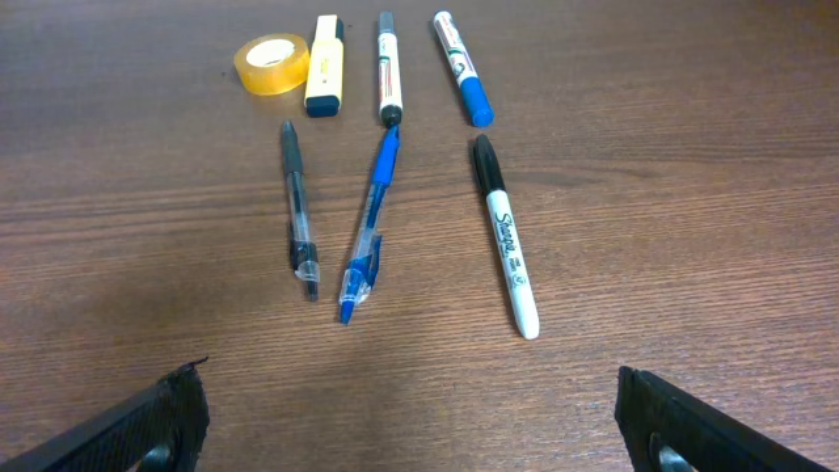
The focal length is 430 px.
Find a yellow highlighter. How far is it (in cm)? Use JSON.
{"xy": [321, 102], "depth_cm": 29.9}
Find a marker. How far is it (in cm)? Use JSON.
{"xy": [488, 169], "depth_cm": 25.6}
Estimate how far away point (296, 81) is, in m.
0.327
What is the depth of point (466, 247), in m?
0.238
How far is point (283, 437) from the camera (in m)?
0.185
